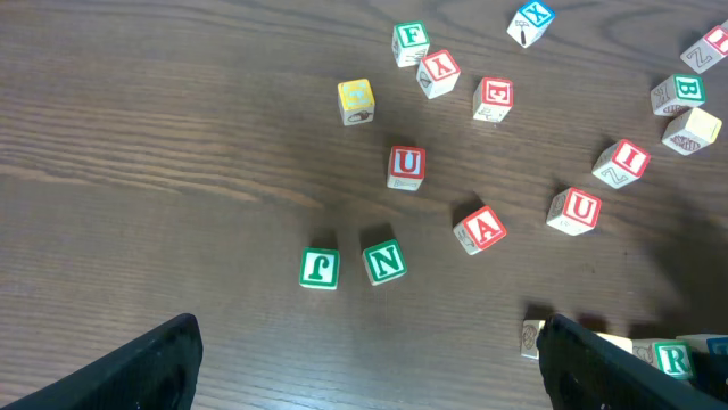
How wide do my fingers need to spread to hold the green-lettered cube seen at (320, 262), in millimeters? Format: JSON
=> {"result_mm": 30}
What gripper opening do I need for the red-faced cube seen at (479, 231), in millimeters? Format: JSON
=> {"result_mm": 39}
For this image, determine the depth of the green-lettered cube seen at (320, 262). Measure in millimeters. Format: JSON
=> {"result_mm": 302}
distance from the red-faced cube seen at (479, 231) to the green-lettered cube seen at (320, 262), in millimeters? Format: JSON
=> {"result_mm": 137}
